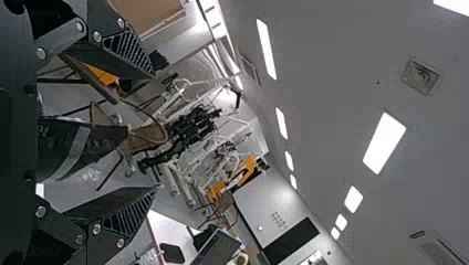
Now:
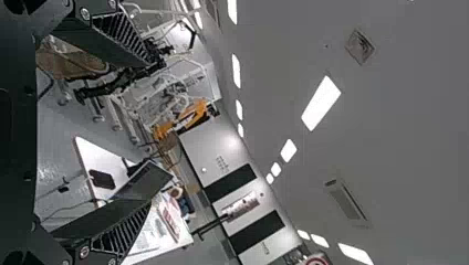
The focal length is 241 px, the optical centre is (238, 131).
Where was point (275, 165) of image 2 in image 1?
[340, 217]
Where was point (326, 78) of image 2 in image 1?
[385, 115]
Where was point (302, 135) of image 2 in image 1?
[367, 179]
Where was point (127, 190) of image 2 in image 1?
[197, 264]
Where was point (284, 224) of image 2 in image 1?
out of view
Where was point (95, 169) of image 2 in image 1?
[165, 242]
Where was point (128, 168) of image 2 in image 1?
[194, 237]
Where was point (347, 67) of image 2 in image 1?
[408, 100]
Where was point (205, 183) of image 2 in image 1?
[263, 244]
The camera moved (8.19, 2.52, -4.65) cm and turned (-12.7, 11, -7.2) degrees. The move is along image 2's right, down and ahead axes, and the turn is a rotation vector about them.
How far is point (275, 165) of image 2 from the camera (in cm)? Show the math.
Same point in image 1: (340, 217)
Lens distortion: small
With the camera's turn undone = (340, 217) rotated by (12.7, -11, 7.2) degrees = (278, 165)
Disparity in x = 278 - 275 = 3 px, too small to triangulate
Depth by eye ≈ 701.2 cm
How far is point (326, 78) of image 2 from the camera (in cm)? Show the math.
Same point in image 1: (385, 115)
Lens distortion: small
With the camera's turn undone = (385, 115) rotated by (12.7, -11, 7.2) degrees = (335, 79)
Disparity in x = 335 - 326 = 9 px, too small to triangulate
Depth by eye ≈ 268.6 cm
